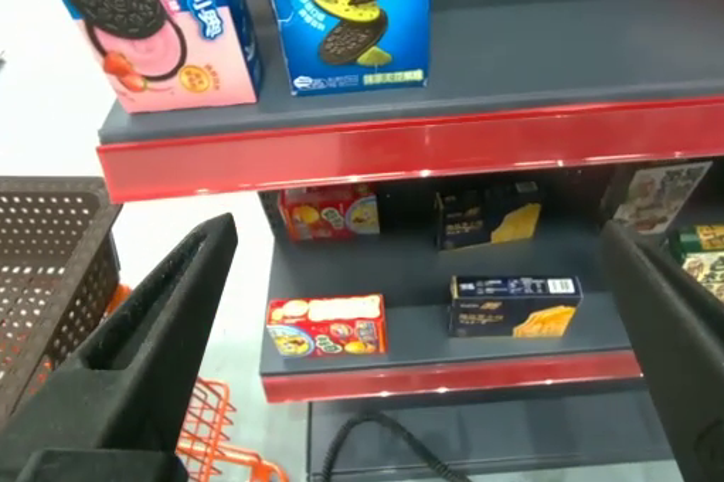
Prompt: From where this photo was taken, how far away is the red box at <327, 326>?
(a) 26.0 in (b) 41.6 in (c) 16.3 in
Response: a

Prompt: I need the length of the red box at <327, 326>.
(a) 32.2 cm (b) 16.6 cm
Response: b

